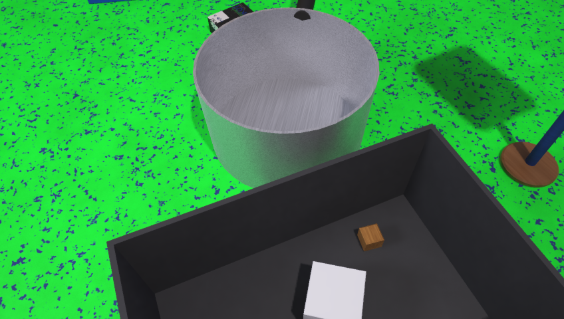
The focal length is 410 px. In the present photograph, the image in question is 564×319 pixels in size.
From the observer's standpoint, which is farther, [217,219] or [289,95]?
[289,95]

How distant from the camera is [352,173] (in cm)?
38.5

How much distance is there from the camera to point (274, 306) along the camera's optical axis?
1.321 feet

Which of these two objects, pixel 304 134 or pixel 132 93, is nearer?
pixel 304 134

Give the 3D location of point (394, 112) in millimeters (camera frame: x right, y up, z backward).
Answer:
(151, 63, -552)

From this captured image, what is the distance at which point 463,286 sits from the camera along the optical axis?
1.346 feet

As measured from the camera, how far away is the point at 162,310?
40.3cm

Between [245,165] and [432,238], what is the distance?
0.216m

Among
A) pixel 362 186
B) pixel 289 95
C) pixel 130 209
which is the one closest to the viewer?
pixel 362 186

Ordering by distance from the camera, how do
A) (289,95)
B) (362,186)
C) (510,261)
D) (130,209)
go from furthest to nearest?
(289,95)
(130,209)
(362,186)
(510,261)

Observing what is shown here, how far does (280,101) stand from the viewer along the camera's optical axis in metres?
0.563

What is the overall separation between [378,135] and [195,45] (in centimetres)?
31.9

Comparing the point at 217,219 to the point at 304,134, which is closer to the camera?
the point at 217,219

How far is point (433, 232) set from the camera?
0.437m

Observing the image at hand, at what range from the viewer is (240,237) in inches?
15.50

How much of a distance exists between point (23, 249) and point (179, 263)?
19.5 cm

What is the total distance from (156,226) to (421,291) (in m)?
0.263

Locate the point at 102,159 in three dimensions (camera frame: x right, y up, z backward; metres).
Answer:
(-0.225, 0.000, -0.516)

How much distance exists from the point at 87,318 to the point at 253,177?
0.710 ft

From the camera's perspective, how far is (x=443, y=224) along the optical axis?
0.415 metres

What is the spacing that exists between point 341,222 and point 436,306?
125 millimetres

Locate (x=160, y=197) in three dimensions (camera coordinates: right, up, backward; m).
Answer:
(-0.142, -0.045, -0.482)

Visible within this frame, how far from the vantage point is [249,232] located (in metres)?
0.393
